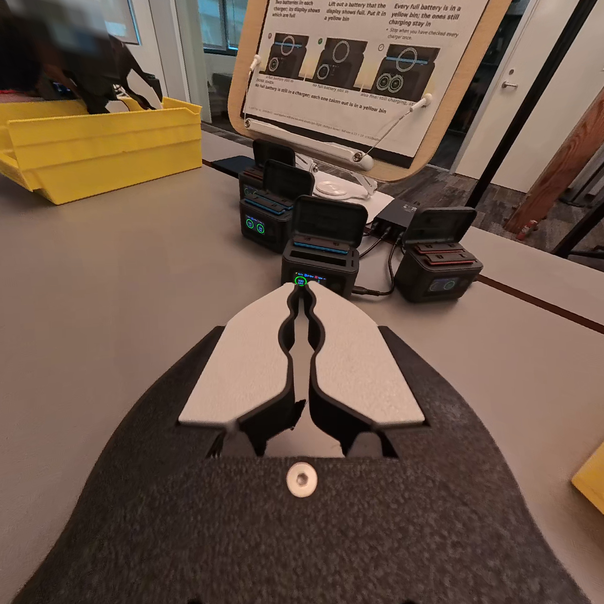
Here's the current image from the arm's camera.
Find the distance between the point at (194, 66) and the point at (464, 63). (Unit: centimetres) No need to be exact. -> Around 455 cm.
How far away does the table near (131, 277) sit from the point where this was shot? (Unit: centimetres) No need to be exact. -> Somewhere near 27 cm.
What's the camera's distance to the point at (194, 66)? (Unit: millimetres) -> Depth: 3386 mm.
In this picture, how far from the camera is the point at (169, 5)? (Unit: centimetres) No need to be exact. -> Approximately 293 cm.
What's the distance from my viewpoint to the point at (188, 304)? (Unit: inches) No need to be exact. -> 10 in from the camera.
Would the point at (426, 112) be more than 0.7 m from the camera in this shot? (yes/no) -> No.
